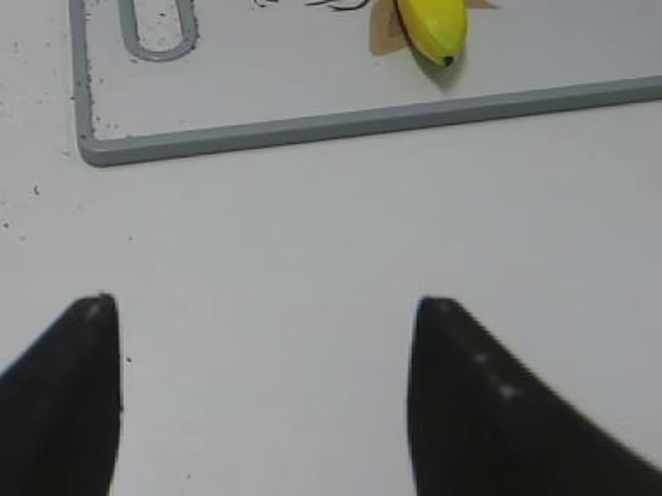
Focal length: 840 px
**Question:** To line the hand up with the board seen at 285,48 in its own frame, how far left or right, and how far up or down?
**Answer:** It's 0.016 m right and 0.042 m down in the gripper's frame.

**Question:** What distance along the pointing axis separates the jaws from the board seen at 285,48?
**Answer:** About 0.343 m along the axis.

